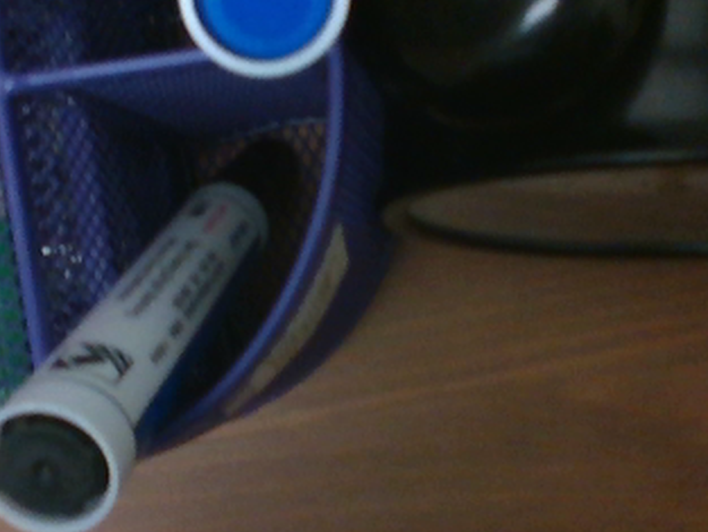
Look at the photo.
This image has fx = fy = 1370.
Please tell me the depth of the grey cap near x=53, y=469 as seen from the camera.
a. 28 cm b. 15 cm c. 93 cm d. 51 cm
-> b
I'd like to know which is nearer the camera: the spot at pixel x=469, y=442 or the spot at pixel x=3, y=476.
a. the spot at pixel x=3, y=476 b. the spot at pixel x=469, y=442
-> a
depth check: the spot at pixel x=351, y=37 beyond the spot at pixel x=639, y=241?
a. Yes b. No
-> b
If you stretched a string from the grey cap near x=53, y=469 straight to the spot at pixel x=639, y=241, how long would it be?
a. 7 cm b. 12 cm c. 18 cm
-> b
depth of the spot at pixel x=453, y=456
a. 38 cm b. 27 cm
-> b
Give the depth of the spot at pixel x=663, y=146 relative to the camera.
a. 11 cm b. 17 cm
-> b
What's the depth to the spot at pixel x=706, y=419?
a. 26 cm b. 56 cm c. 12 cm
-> a
